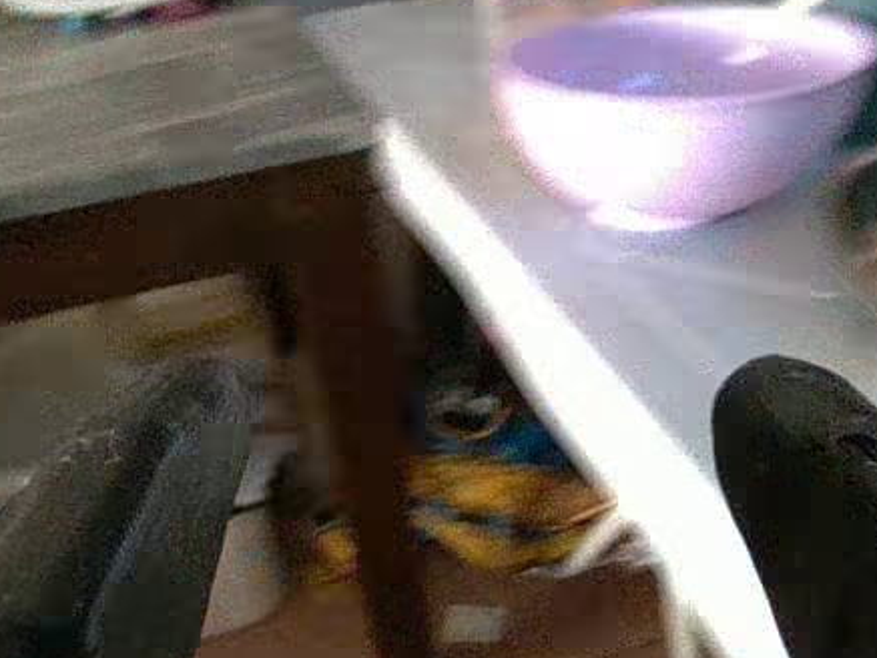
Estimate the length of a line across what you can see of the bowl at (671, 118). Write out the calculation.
True span: about 12.8 cm
Edges: (502, 118), (853, 118)
Span in pixels = 853 - 502 = 351 px
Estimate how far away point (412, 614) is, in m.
0.805
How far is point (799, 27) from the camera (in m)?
0.345
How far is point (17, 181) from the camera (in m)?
0.456
